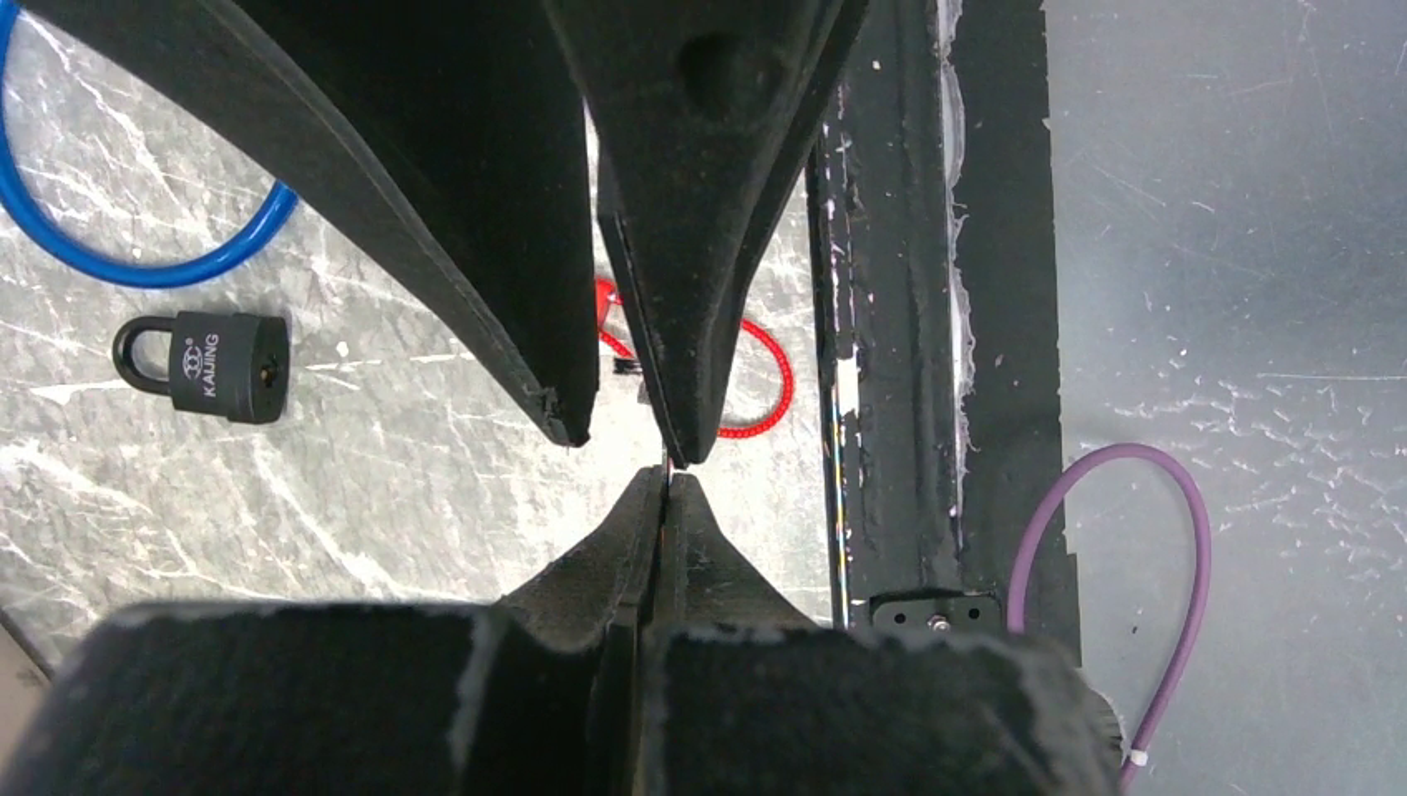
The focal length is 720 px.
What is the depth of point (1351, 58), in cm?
35.9
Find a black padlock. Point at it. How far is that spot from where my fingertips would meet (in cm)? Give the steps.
Where the fingertips would meet: pixel (672, 486), depth ≈ 14.9 cm
Black padlock: pixel (226, 360), depth ≈ 36.0 cm
Ahead = object depth - fingertip depth = 36.0 - 14.9 = 21.1 cm
Right of the fingertips ≈ -23.5 cm
Down from the fingertips ≈ -3.9 cm
Total distance = √(ahead² + right² + down²) = √(21.1² + (-23.5)² + (-3.9)²) = 31.8 cm
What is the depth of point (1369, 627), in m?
0.39
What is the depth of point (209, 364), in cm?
36.1
